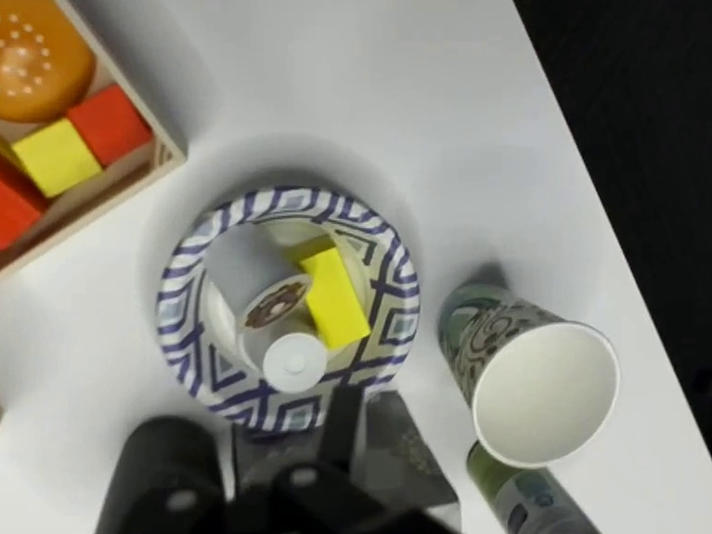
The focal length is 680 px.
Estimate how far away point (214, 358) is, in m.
0.409
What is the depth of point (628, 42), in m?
1.304
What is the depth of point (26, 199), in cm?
32.6
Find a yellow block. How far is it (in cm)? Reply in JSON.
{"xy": [52, 150], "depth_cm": 33.1}
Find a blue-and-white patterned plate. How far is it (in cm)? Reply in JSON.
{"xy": [299, 213], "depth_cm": 38.8}
